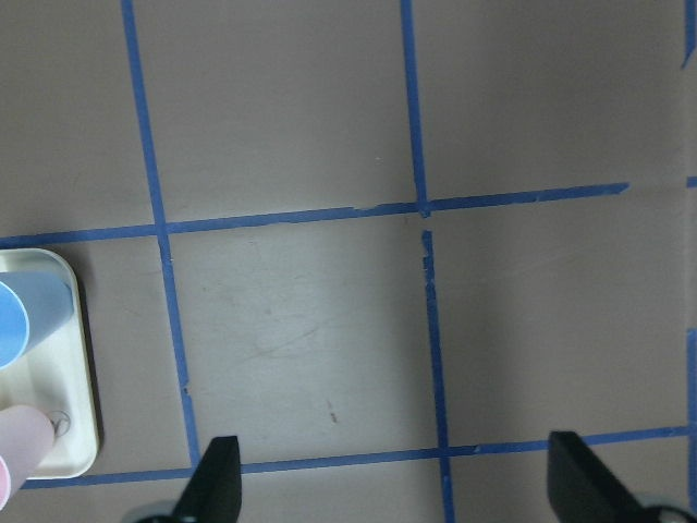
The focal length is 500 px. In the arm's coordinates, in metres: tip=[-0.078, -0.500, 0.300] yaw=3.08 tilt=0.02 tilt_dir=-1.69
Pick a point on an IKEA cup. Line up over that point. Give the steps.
IKEA cup: at (35, 299)
Going straight down, the gripper lands at: (367, 292)
Offset right in the image ≈ -0.269 m
Offset up in the image ≈ 0.010 m
Image right, in the arm's axes = (cos(yaw), sin(yaw)) = (cos(3.08), sin(3.08)) = (-0.998, 0.062)
Image up, in the arm's axes = (-sin(yaw), cos(yaw)) = (-0.062, -0.998)
Move = offset right · image right + offset up · image up = -0.269 · (-0.998, 0.062) + 0.010 · (-0.062, -0.998) = (0.268, -0.027) m
Goal = tip + move = (-0.078, -0.500) + (0.268, -0.027) = (0.190, -0.527) m
Length of the move = √(0.268² + (-0.027)²) = 0.269 m
Lined up to begin with (within 0.02 m)? 0.269 ≥ 0.02, so no
